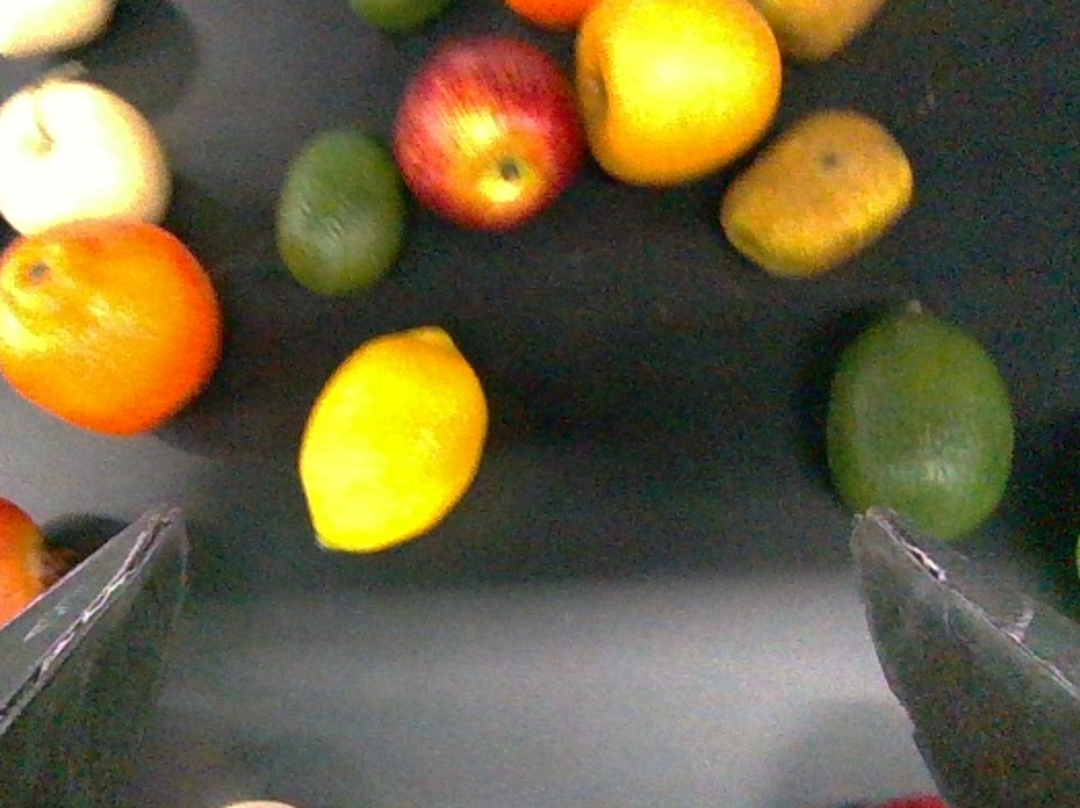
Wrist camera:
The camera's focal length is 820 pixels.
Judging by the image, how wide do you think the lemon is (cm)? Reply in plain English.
Side to side, the width of the lemon is about 7.4 cm.
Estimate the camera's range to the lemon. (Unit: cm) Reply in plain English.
Relative to the camera, the lemon sits at a depth of 29.9 cm.
